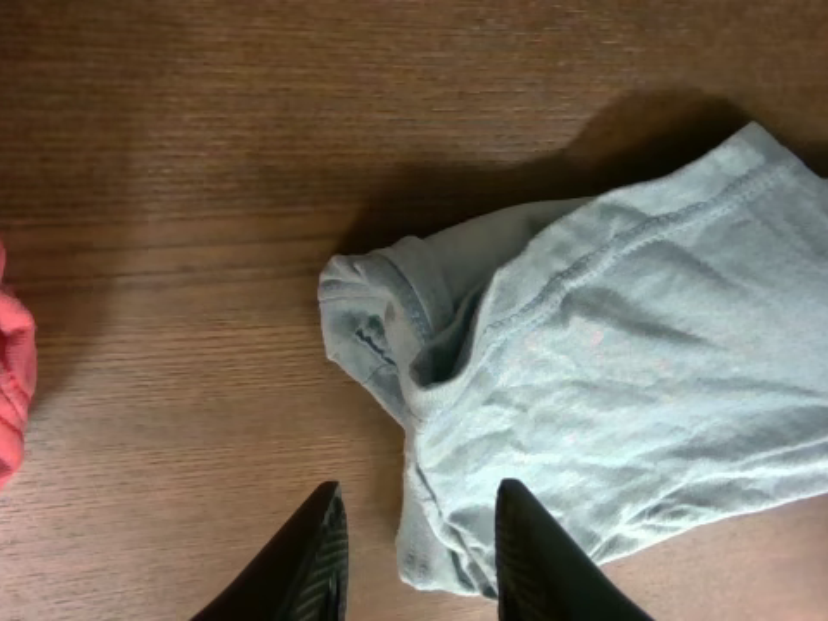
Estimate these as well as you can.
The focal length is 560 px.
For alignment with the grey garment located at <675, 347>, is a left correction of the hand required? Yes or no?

No

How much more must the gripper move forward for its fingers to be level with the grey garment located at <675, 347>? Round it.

0.09 m

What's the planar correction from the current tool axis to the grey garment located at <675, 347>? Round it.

0.08 m to the right, then 0.02 m down

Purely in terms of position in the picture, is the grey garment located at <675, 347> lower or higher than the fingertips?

Higher

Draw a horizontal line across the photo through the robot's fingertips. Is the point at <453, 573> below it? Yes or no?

Yes

